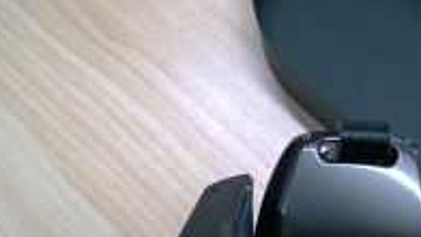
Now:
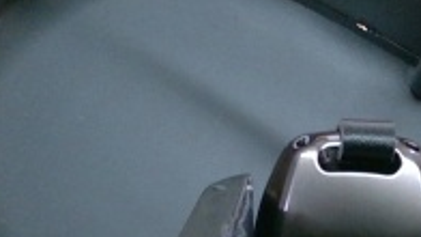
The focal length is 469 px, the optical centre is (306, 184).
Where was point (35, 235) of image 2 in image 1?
[318, 59]
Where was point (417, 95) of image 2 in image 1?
out of view
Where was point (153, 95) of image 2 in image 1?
out of view
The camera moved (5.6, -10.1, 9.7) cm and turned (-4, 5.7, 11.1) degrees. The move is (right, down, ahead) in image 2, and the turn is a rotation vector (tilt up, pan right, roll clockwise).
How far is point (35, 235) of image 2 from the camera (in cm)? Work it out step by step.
Same point in image 1: (318, 59)
Lens distortion: small
Corrected for the turn = (318, 59) rotated by (4, -5.7, -11.1) degrees = (243, 27)
Shift in x = 243 - 35 = 208 px
Pixels from centre = 243 - 306 = -63 px
Depth = (focal length · move right - pixels from centre · move ahead) / shift = (469 · 5.6 - (-63) · 9.7) / 208 = (2626.4 - (-611.1)) / 208 = 3237.5 / 208 = 15.6 cm
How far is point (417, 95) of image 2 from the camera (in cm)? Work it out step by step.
Same point in image 1: out of view, so can't triangulate
Estimated depth ≈ 16.4 cm
